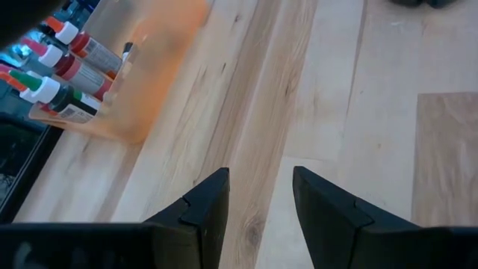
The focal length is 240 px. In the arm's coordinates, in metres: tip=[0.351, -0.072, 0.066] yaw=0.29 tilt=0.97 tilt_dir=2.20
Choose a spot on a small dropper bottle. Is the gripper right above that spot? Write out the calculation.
Small dropper bottle: pixel (75, 105)
Where the gripper would land: (303, 214)
Gap right in the picture ≈ -0.231 m
Gap up in the picture ≈ 0.133 m
Picture right, in the arm's axes = (cos(yaw), sin(yaw)) = (cos(0.29), sin(0.29)) = (0.958, 0.286)
Picture up, in the arm's axes = (-sin(yaw), cos(yaw)) = (-0.286, 0.958)
Move = gap right × picture right + gap up × picture up = -0.231 × (0.958, 0.286) + 0.133 × (-0.286, 0.958) = (-0.259, 0.061) m
Target = tip + move = (0.351, -0.072) + (-0.259, 0.061) = (0.092, -0.011) m
Length of the move = √((-0.259)² + 0.061²) = 0.266 m
Lined up (within 0.02 m)? 0.266 ≥ 0.02, so no
